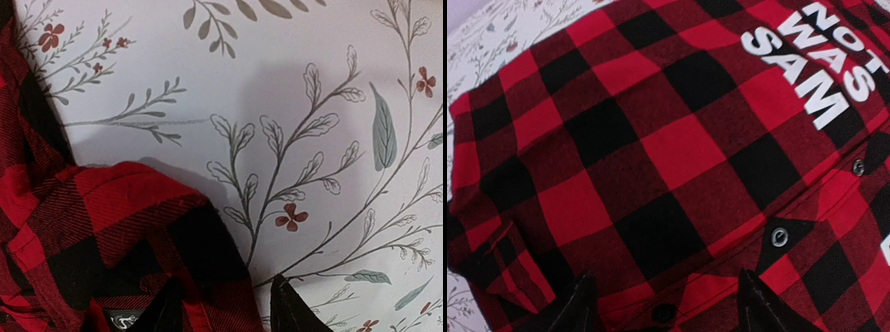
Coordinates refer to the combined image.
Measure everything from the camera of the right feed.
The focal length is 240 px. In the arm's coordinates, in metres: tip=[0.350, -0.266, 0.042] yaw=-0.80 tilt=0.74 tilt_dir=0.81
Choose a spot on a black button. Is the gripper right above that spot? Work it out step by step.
Black button: pixel (662, 312)
Spot straight below the gripper: (669, 269)
Error right in the image ~ -0.005 m
Error up in the image ~ -0.028 m
Image right, in the arm's axes = (cos(yaw), sin(yaw)) = (cos(-0.80), sin(-0.80)) = (0.697, -0.717)
Image up, in the arm's axes = (-sin(yaw), cos(yaw)) = (0.717, 0.697)
Move = error right * image right + error up * image up = -0.005 * (0.697, -0.717) + (-0.028) * (0.717, 0.697) = (-0.024, -0.016) m
New position = tip + move = (0.350, -0.266) + (-0.024, -0.016) = (0.326, -0.282) m
Distance to move = sqrt((-0.024)**2 + (-0.016)**2) = 0.029 m
Lined up (within 0.02 m)? 0.029 >= 0.02, so no
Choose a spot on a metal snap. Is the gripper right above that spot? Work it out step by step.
Metal snap: pixel (780, 236)
Spot straight below the gripper: (669, 269)
Error right in the image ~ 0.067 m
Error up in the image ~ 0.016 m
Image right, in the arm's axes = (cos(yaw), sin(yaw)) = (cos(-0.80), sin(-0.80)) = (0.697, -0.717)
Image up, in the arm's axes = (-sin(yaw), cos(yaw)) = (0.717, 0.697)
Move = error right * image right + error up * image up = 0.067 * (0.697, -0.717) + 0.016 * (0.717, 0.697) = (0.058, -0.037) m
New position = tip + move = (0.350, -0.266) + (0.058, -0.037) = (0.408, -0.303) m
Distance to move = sqrt(0.058**2 + (-0.037)**2) = 0.069 m
Lined up (within 0.02 m)? 0.069 >= 0.02, so no
